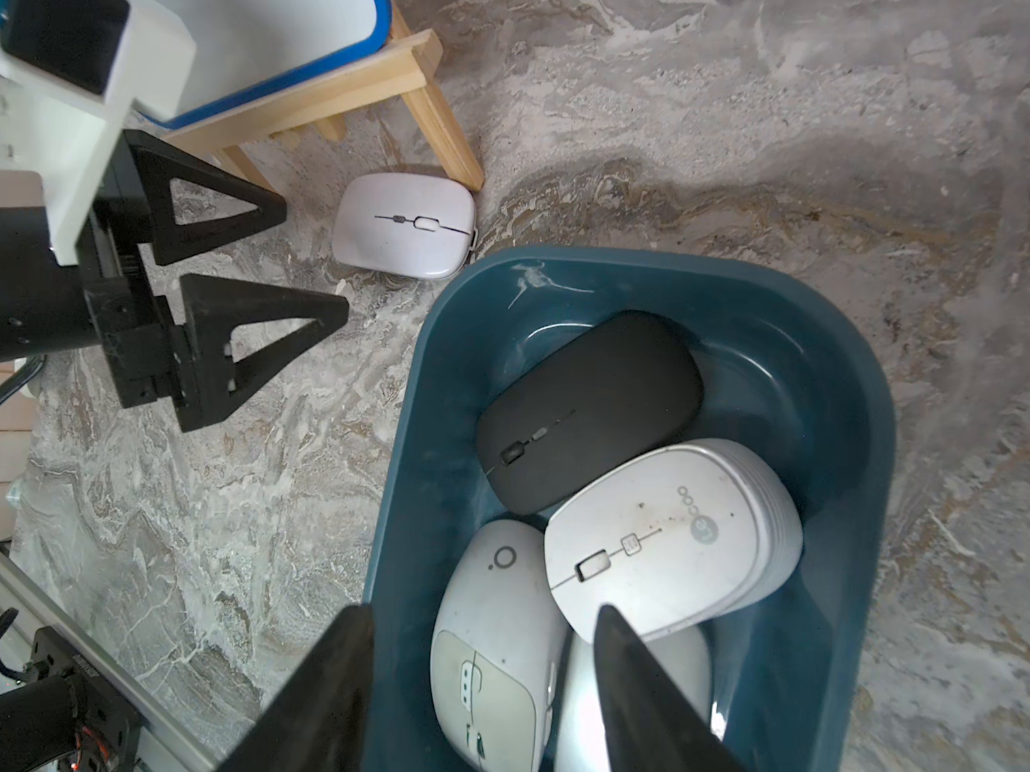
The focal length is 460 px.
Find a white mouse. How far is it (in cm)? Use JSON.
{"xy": [502, 627], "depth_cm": 20.4}
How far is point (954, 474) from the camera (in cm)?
16.6
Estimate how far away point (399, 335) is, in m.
0.299
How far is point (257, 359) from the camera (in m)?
0.217
